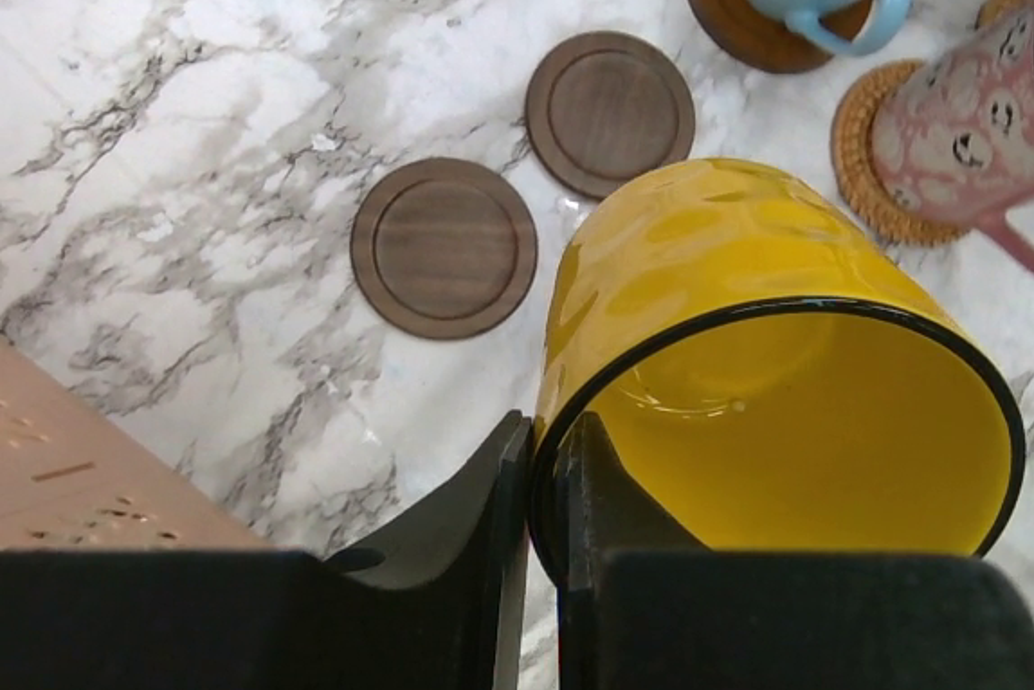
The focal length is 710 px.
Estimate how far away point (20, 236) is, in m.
0.316
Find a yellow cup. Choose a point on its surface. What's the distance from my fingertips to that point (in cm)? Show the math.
Where the fingertips would meet: at (548, 425), depth ≈ 14.9 cm
Yellow cup: at (786, 391), depth ≈ 18.7 cm
Ahead = object depth − fingertip depth = 18.7 − 14.9 = 3.8 cm
Right of the fingertips ≈ 6.1 cm
Down from the fingertips ≈ -0.4 cm
Total distance = √(ahead² + right² + down²) = √(3.8² + 6.1² + (-0.4)²) = 7.2 cm
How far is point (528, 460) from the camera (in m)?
0.110
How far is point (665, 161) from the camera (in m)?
0.367
